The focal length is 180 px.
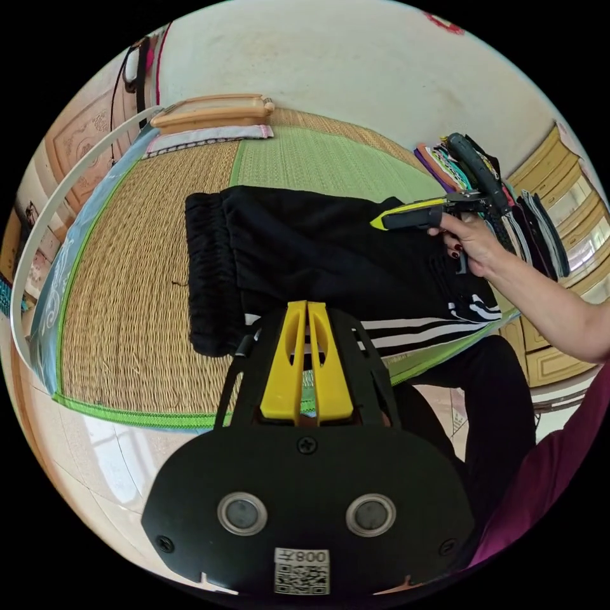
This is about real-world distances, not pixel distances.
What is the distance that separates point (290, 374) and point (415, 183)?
2.825 ft

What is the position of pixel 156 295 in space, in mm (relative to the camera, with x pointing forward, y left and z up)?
(184, 197, 21)

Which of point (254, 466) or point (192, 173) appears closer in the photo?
point (254, 466)

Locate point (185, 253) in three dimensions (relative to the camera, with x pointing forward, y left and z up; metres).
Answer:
(0.213, 0.175, 0.083)

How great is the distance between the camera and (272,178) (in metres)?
0.309

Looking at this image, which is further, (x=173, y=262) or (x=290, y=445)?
(x=173, y=262)

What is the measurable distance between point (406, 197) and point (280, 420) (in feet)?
2.208

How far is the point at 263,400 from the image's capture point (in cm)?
6.5

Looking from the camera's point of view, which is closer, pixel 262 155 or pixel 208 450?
pixel 208 450

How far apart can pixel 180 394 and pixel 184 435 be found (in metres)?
0.049

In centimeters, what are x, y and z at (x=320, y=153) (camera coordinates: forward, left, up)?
(40.2, -3.7, 46.0)

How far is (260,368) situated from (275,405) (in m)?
0.020

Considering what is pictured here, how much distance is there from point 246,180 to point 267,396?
1.266 ft

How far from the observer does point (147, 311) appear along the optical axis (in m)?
0.173

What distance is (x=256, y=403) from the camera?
0.064 metres

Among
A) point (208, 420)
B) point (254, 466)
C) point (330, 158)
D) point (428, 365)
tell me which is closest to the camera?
point (254, 466)

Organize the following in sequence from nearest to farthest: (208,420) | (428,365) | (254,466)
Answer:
1. (254,466)
2. (208,420)
3. (428,365)

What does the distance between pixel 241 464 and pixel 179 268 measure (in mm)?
249

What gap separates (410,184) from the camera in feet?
1.720

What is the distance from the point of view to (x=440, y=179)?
0.692 m

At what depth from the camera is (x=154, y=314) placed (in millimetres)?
175

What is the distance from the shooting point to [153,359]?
159 millimetres

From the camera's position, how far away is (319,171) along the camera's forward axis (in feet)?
1.181
